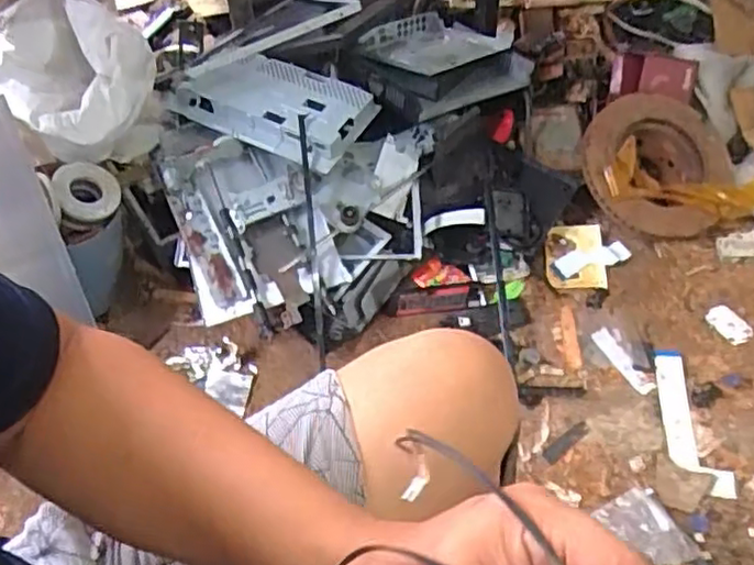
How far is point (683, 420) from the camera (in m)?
0.948
